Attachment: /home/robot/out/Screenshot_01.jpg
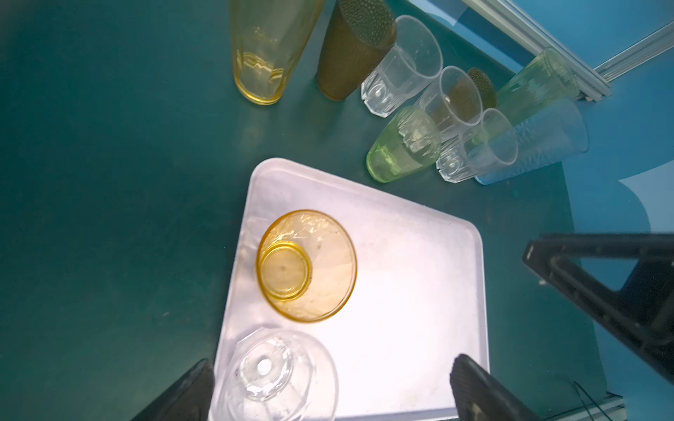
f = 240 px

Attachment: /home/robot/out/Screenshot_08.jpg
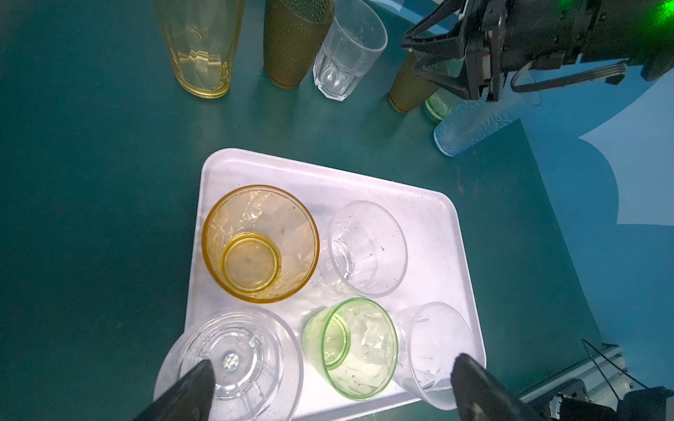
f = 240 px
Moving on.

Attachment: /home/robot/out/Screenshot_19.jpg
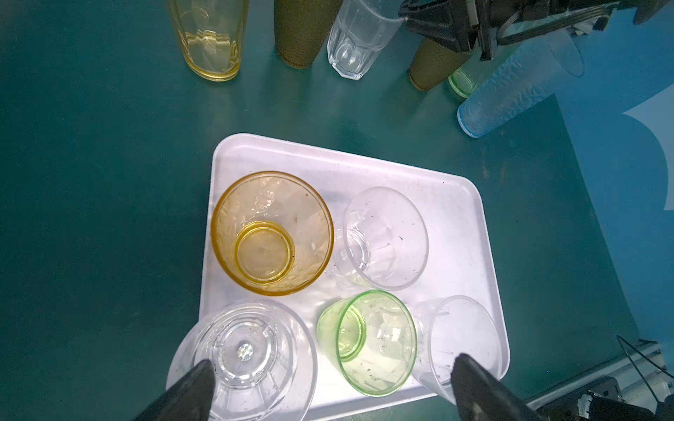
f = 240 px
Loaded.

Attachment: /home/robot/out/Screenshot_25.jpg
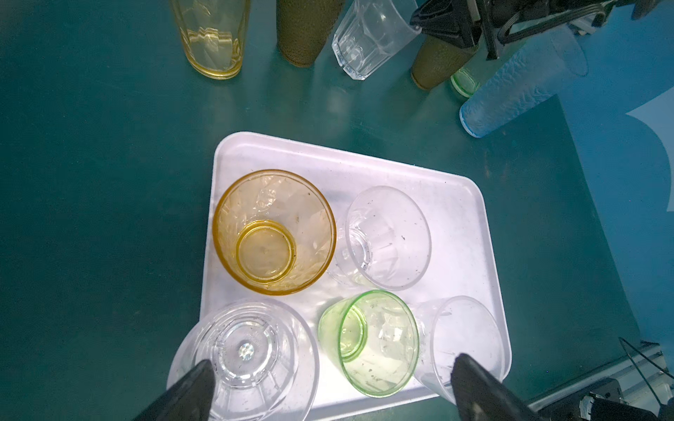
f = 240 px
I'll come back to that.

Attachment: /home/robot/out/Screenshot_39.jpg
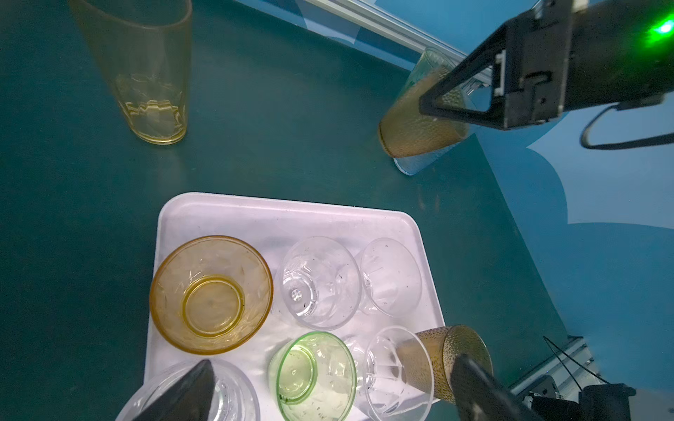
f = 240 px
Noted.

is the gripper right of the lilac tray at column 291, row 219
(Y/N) Y
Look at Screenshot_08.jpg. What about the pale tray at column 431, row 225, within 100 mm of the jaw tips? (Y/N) N
